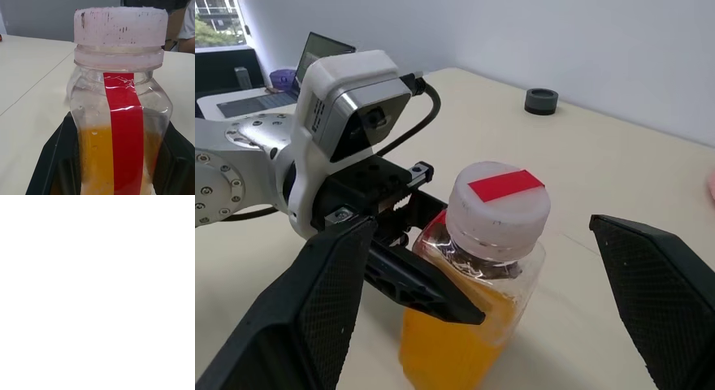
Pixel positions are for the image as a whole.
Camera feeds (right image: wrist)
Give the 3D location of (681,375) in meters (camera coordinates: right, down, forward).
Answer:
(0.046, 0.036, 0.064)

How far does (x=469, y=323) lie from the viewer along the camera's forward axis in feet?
0.43

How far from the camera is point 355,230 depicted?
0.09 meters

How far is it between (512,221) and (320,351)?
74mm

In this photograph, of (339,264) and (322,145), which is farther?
(322,145)

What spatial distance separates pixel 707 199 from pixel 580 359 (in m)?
0.32

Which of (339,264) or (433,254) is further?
(433,254)

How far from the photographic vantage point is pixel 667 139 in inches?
21.65

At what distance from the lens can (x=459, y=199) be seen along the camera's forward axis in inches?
4.89

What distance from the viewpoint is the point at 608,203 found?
39.2 centimetres

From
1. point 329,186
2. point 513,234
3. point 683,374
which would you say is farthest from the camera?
point 329,186

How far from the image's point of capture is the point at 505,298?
0.438 feet

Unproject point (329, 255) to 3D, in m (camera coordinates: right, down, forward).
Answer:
(-0.026, 0.014, 0.070)

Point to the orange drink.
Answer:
(463, 342)

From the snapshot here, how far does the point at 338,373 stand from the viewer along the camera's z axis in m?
0.07

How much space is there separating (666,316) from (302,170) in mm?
167

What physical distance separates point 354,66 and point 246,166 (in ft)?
0.35

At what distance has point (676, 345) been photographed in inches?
2.54
